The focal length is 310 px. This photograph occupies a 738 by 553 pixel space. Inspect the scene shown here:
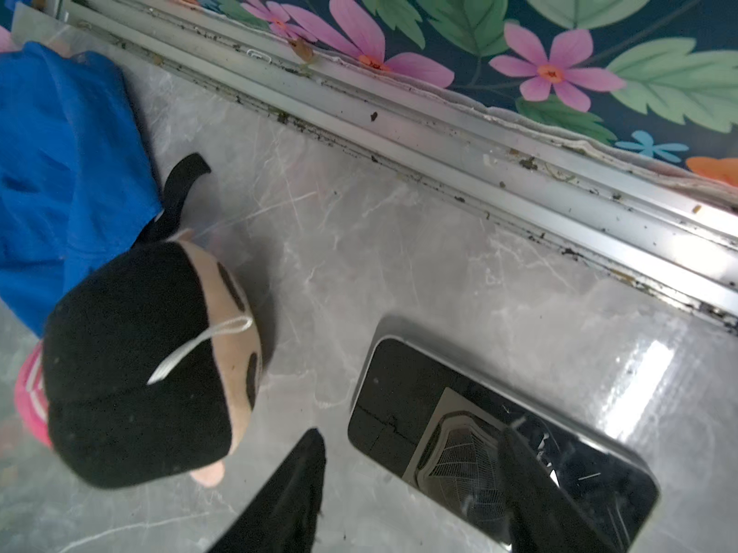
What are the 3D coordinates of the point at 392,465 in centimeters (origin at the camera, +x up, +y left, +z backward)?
(-9.9, -1.5, -17.6)

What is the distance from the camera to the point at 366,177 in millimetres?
185

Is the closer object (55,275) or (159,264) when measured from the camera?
(159,264)

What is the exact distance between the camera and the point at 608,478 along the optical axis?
13.3 centimetres

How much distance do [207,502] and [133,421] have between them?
157 mm

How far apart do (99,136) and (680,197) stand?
0.365 meters

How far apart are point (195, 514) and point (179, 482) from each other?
2.6 cm

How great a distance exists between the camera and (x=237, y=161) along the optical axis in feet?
0.739

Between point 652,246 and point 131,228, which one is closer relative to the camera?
point 652,246

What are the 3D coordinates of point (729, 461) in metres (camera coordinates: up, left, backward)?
(-0.077, -0.159, -0.120)

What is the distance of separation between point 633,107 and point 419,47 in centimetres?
11.9

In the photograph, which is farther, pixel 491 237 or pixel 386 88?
pixel 386 88

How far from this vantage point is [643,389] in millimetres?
132

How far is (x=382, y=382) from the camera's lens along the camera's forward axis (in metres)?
0.176

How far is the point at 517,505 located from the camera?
6.6 cm

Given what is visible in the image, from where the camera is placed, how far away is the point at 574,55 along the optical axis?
12.4 cm

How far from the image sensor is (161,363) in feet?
0.477

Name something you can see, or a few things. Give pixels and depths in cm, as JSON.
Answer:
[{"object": "dark-screened phone", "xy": [399, 383], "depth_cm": 17.1}]
